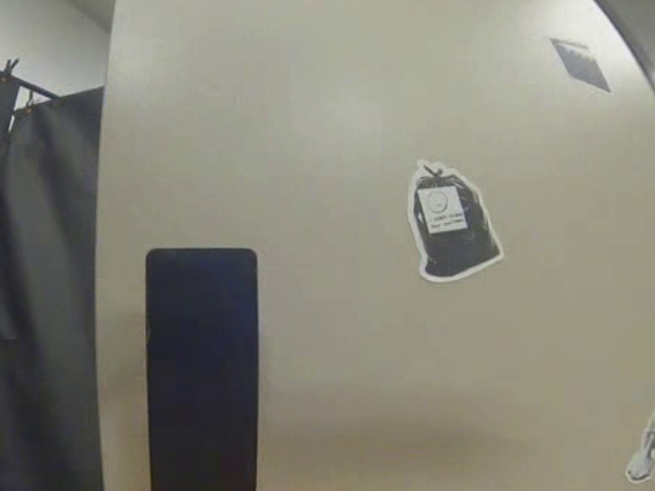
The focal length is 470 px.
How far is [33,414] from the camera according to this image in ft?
2.50

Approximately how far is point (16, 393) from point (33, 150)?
72.8 centimetres

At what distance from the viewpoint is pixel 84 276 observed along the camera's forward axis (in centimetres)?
91.6

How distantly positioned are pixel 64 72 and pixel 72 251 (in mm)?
1446

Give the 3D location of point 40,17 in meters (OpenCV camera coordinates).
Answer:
(-1.189, -1.336, 1.662)

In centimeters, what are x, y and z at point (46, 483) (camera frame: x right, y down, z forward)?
(-56.2, 54.5, 70.7)

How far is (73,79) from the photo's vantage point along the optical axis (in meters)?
1.88

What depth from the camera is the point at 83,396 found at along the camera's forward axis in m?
0.80

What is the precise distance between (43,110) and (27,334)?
2.471 feet

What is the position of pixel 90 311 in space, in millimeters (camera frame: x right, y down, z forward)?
(-496, 148, 886)

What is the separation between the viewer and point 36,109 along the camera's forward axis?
1119mm

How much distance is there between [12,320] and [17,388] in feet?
0.59

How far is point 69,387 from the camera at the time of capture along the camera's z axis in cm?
80.3

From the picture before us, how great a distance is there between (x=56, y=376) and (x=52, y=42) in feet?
6.09

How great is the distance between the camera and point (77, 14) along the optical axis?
1.99m

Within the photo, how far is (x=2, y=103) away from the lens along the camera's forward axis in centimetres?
104.4

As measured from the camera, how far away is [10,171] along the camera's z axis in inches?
39.50
